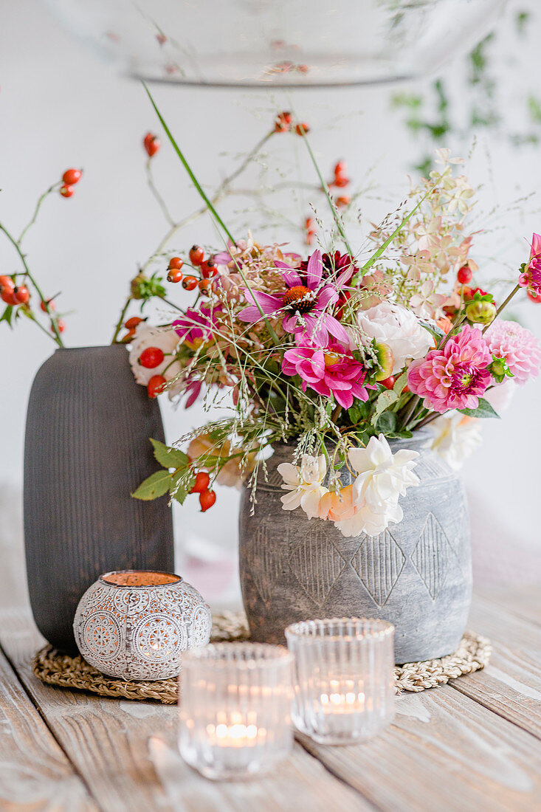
1. Would the glass votive holder at (235, 708) go between two walls 120 mm apart?
yes
2. Does a 50 mm opening suffice to grasp the gray ceramic vase at (88, 481) across its width?
no
3. Give an estimate of the distance between the green stem at (187, 168) and the gray ceramic vase at (88, 481). I need it in millimetres. Answer in a sentence.
It comes to 297 mm.
4. I'm curious how long the gray ceramic vase at (88, 481) is. I need it in millimetres. Tell me briefly.
Somewhere around 248 mm.
5. distance camera the glass votive holder at (235, 708)
I need it in millimetres. Answer in a sentence.
The camera is 769 mm from the glass votive holder at (235, 708).
